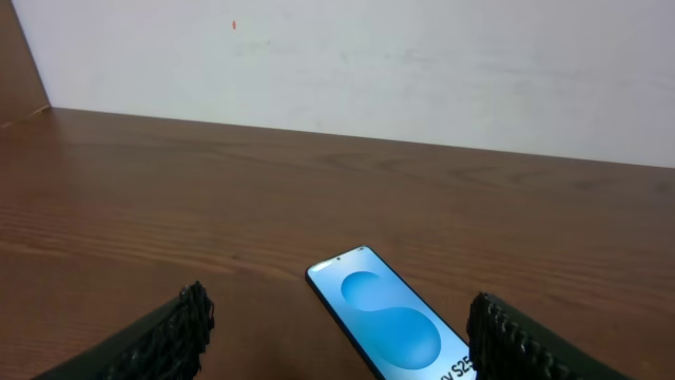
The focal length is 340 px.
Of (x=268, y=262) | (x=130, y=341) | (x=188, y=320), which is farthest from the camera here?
(x=268, y=262)

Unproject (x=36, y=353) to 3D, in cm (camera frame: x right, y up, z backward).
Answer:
(-21.4, -11.5, -24.0)

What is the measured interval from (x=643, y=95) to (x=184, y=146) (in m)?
0.744

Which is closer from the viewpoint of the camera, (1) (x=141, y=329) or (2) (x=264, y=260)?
(1) (x=141, y=329)

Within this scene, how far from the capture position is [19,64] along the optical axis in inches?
21.92

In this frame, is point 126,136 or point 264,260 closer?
point 264,260

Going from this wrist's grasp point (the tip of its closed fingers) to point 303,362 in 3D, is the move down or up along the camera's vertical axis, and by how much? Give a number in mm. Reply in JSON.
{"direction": "down", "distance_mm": 93}

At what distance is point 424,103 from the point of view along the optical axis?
0.577 meters

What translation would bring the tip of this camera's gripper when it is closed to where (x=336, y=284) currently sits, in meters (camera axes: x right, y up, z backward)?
(-0.002, -0.051, -0.213)

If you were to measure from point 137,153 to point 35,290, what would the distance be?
259 millimetres

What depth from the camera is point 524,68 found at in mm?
541

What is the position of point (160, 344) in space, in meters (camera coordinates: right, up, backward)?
(-0.040, -0.034, -0.075)

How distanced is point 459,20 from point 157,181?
19.13 inches

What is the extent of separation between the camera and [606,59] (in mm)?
528

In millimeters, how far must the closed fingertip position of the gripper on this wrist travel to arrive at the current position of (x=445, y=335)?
211

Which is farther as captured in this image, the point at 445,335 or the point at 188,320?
the point at 445,335

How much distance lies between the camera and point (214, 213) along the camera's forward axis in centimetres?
39.2

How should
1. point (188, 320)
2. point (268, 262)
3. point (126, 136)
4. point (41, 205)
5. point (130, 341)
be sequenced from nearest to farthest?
point (130, 341), point (188, 320), point (268, 262), point (41, 205), point (126, 136)

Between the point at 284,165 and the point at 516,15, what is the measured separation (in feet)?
1.344

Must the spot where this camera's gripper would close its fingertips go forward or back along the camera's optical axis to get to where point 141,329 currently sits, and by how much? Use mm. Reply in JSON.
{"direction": "back", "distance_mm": 25}

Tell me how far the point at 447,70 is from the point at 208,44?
387 millimetres

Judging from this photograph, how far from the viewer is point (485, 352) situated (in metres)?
0.088

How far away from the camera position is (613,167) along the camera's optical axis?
599mm

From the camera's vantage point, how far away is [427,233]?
394mm

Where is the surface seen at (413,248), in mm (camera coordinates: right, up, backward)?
(80, -63, -370)

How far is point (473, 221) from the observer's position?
0.422 m

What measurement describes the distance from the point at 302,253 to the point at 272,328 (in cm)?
9.0
